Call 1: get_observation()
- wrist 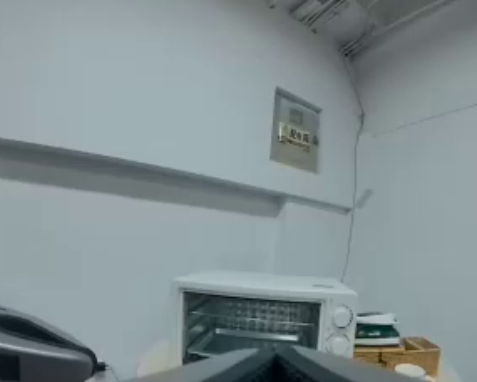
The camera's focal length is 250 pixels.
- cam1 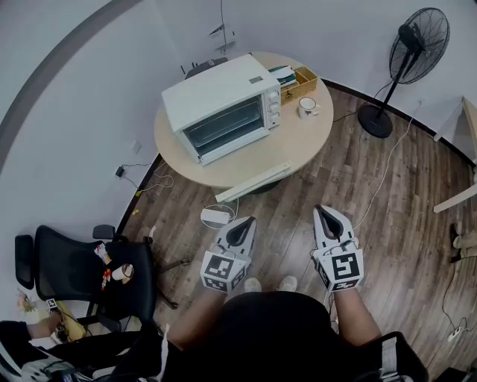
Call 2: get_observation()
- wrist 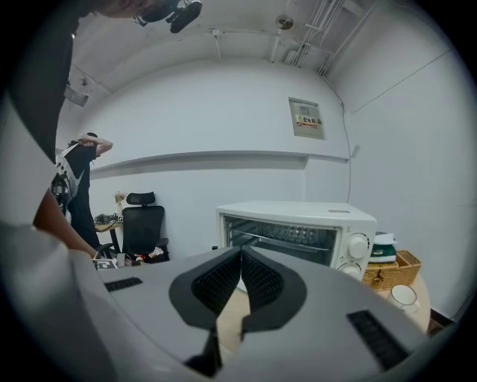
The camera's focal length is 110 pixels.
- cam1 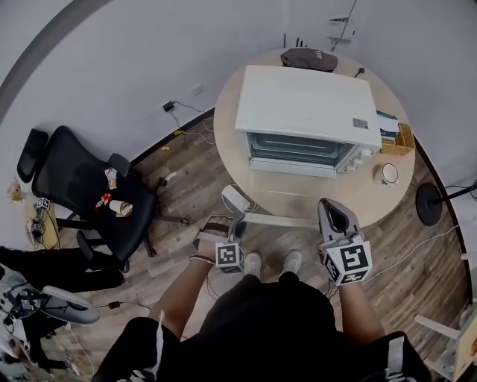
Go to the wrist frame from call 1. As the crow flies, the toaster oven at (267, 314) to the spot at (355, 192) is 1.58 m.
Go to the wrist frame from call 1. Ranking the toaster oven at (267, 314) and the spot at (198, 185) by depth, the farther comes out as the spot at (198, 185).
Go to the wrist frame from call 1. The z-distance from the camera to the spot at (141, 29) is 1.35 m.
